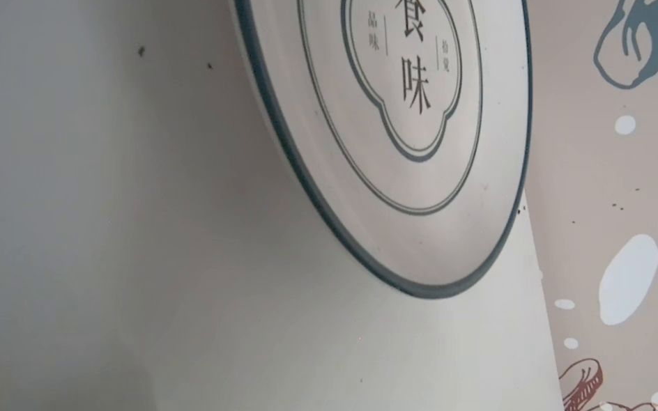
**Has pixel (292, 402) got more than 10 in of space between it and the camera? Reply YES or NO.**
NO.

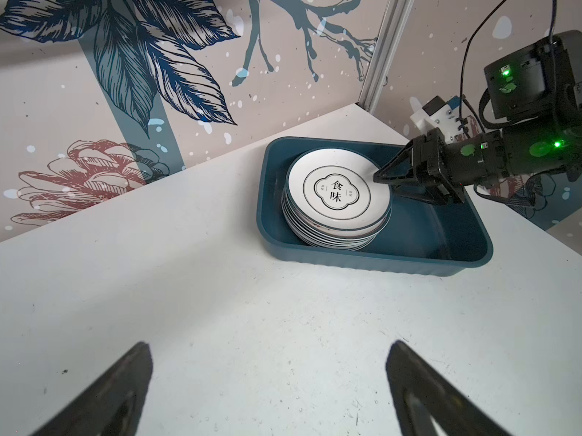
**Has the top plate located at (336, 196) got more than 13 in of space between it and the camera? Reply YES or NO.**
YES.

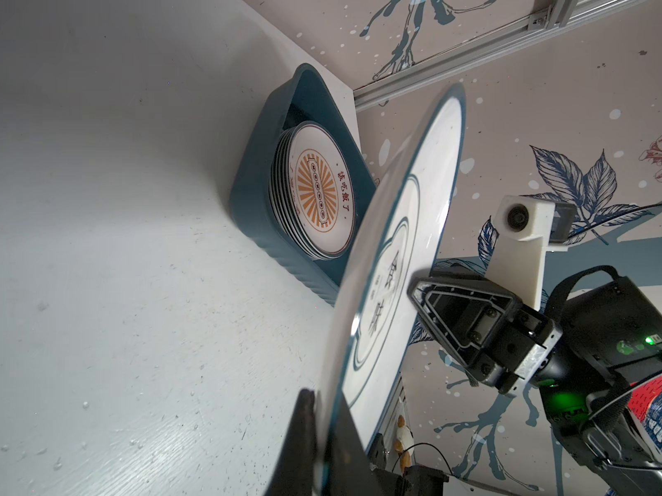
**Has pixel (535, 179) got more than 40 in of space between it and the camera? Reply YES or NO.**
NO.

